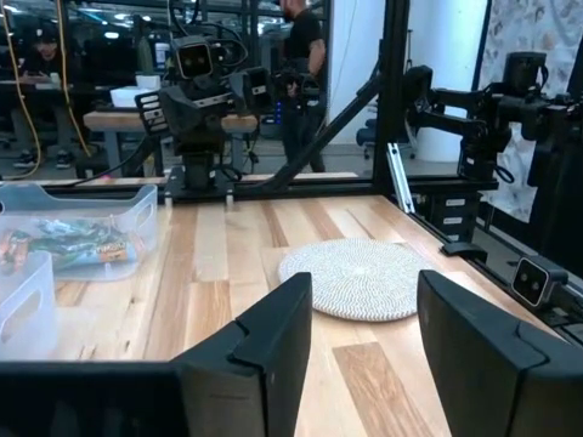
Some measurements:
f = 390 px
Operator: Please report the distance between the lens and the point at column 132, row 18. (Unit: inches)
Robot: 142.5 inches.
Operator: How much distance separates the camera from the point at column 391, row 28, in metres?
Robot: It's 0.699 metres away.
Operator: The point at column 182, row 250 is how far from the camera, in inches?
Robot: 21.9 inches or so.
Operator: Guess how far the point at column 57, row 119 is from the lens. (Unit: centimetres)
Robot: About 402.1 centimetres.
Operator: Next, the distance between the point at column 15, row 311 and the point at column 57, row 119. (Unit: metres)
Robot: It's about 4.366 metres.
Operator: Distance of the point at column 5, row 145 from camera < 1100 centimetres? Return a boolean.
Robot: True
